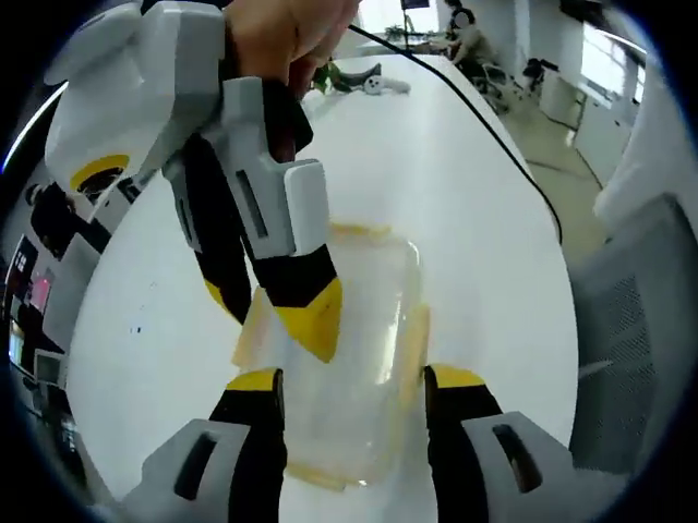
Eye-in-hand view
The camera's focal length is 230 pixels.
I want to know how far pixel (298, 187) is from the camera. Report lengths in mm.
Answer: 68
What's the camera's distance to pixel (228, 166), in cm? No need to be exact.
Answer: 7
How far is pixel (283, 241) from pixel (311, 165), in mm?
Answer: 27
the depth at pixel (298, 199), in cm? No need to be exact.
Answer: 7
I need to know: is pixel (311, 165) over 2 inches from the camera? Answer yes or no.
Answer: yes
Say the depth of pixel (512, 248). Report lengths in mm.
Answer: 219
